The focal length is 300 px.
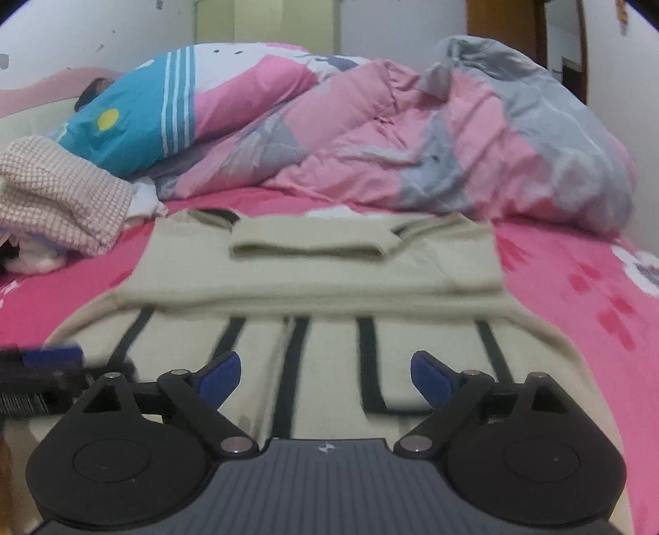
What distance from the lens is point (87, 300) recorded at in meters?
0.286

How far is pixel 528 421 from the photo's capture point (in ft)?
0.183

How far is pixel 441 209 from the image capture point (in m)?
0.462

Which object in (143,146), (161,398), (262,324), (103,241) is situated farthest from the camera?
(143,146)

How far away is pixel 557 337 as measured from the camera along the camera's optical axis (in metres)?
0.208

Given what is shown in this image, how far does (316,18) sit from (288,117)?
1.714m

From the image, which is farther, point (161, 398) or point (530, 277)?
point (530, 277)

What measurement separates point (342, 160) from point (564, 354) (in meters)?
0.483

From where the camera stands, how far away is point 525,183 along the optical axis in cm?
42.9

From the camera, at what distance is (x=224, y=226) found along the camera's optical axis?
0.415m

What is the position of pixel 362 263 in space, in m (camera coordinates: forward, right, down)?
(0.332, 0.038, -0.020)

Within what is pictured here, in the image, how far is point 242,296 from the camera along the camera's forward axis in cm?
27.4

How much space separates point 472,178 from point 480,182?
1.5 cm

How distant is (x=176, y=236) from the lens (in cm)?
39.0

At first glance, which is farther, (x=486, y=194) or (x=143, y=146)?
(x=143, y=146)

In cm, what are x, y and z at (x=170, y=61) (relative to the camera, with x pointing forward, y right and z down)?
(53.4, -38.4, -54.2)

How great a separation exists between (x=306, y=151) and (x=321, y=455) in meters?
0.609

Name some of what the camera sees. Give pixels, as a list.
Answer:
- beige checked blanket [62, 198]
